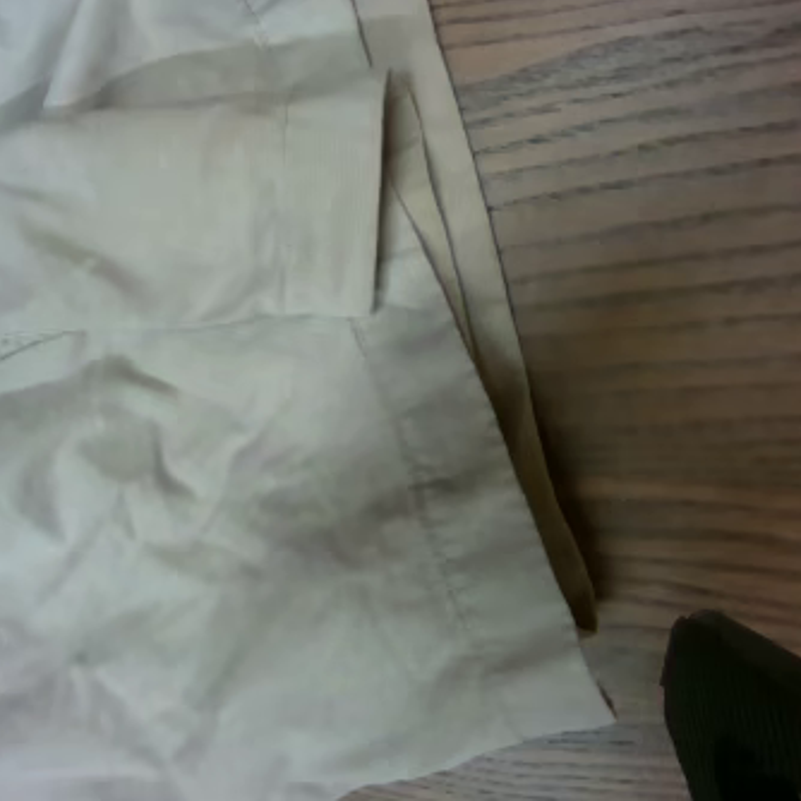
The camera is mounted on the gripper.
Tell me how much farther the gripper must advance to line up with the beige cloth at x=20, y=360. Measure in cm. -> 17.4 centimeters along the approach axis.
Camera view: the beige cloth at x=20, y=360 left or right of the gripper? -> Pretty sure it's left.
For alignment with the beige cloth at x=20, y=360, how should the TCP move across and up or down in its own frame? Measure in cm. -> Move 10.7 centimeters to the left and 3.9 centimeters down.
